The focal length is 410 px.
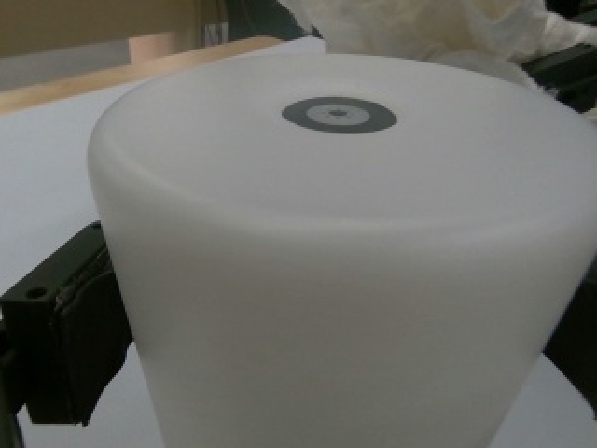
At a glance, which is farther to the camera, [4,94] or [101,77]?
[101,77]

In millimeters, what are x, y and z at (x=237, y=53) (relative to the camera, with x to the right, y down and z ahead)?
(-81, -228, 536)

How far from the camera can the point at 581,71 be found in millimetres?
141

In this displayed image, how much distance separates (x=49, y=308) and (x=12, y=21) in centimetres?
163.2

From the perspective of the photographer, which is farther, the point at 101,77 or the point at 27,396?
the point at 101,77

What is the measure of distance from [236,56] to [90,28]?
128.0 centimetres

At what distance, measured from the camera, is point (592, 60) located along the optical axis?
0.457 feet

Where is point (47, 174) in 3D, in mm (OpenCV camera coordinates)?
(-171, -34, 267)

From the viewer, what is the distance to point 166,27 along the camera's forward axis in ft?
5.400

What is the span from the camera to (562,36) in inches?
5.63

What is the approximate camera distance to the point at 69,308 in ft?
0.216

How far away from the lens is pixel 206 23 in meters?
1.736

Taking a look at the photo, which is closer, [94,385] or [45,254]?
[94,385]

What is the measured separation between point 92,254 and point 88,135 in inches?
10.91

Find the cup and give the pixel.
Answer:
(351, 252)

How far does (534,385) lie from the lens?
0.611 ft

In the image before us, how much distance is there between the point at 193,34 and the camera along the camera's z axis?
1.736 metres
